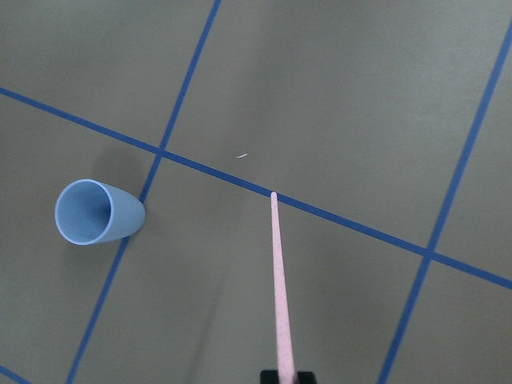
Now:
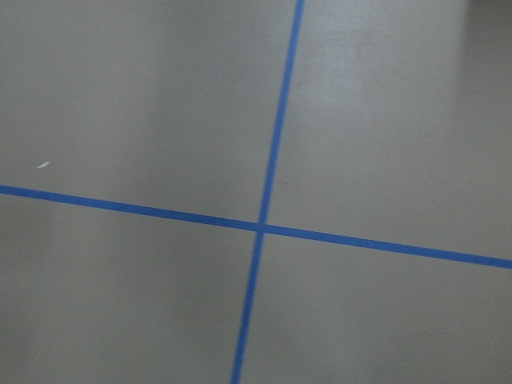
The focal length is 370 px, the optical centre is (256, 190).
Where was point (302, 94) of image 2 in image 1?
[495, 136]
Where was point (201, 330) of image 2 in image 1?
[352, 331]
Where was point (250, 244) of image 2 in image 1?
[414, 266]
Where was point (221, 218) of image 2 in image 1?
[391, 235]
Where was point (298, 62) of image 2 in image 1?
[496, 105]
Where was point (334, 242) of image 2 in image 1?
[499, 283]
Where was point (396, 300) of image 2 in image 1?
out of view
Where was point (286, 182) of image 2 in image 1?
[462, 217]
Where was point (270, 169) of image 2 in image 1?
[447, 201]
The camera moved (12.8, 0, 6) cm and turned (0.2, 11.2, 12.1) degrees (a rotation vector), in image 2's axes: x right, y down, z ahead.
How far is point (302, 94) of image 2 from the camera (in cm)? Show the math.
Match in image 1: (495, 136)
Lens distortion: small
Without the rotation = (495, 136) rotated by (-0.2, -11.2, -12.1) degrees = (389, 105)
Parallax in x = 389 - 302 = 87 px
Pixels from centre = 389 - 256 = 133 px
Depth = (focal length · move right - pixels from centre · move ahead) / parallax = (370 · 12.8 - 133 · 6) / 87 = (4736 - 798) / 87 = 3938 / 87 = 45.3 cm
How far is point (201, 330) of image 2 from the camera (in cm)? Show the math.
Match in image 1: (352, 331)
Lens distortion: small
Without the rotation = (352, 331) rotated by (-0.2, -11.2, -12.1) degrees = (304, 312)
Parallax in x = 304 - 201 = 103 px
Pixels from centre = 304 - 256 = 48 px
Depth = (focal length · move right - pixels from centre · move ahead) / parallax = (370 · 12.8 - 48 · 6) / 103 = (4736 - 288) / 103 = 4448 / 103 = 43.2 cm
